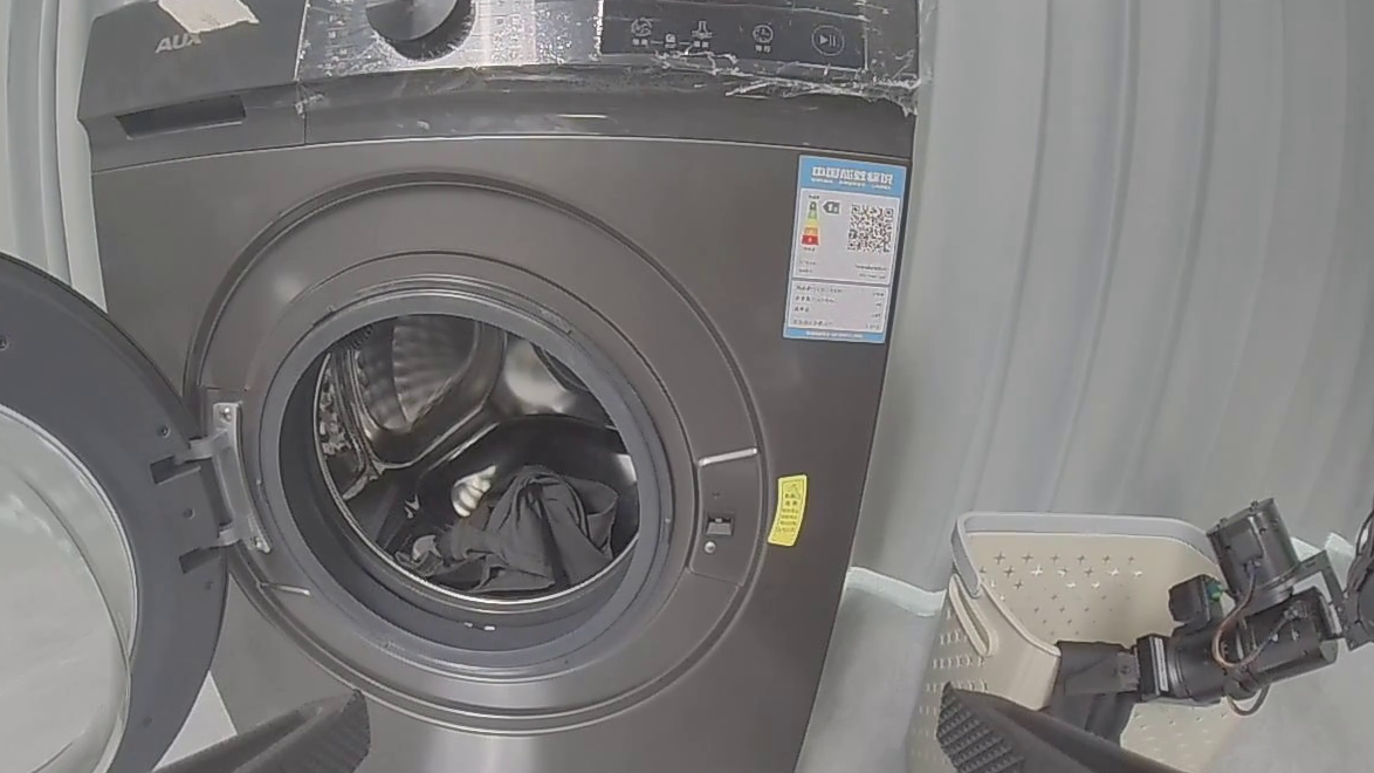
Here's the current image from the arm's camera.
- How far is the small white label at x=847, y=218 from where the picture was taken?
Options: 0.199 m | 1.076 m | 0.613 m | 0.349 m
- 0.349 m
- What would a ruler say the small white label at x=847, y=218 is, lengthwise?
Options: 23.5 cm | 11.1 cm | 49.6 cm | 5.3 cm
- 11.1 cm
